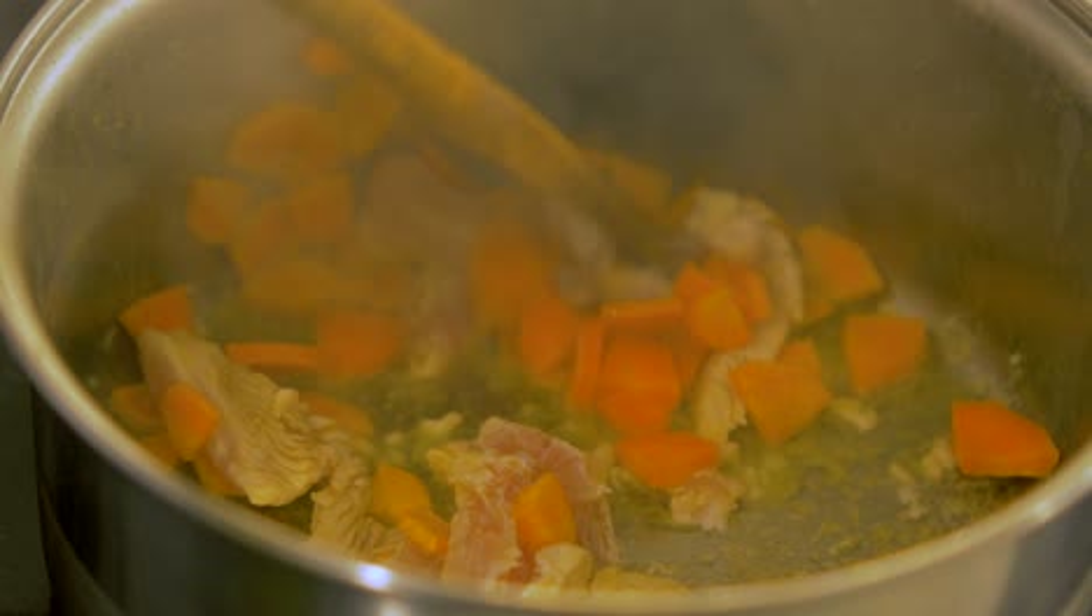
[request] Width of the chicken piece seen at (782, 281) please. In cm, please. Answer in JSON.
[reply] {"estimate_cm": 2.8}
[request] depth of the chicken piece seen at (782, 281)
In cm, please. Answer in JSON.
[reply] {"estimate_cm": 51.1}
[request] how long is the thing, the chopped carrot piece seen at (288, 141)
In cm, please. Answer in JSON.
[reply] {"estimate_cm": 2.2}
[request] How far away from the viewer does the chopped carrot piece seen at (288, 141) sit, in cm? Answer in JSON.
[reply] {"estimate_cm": 49.8}
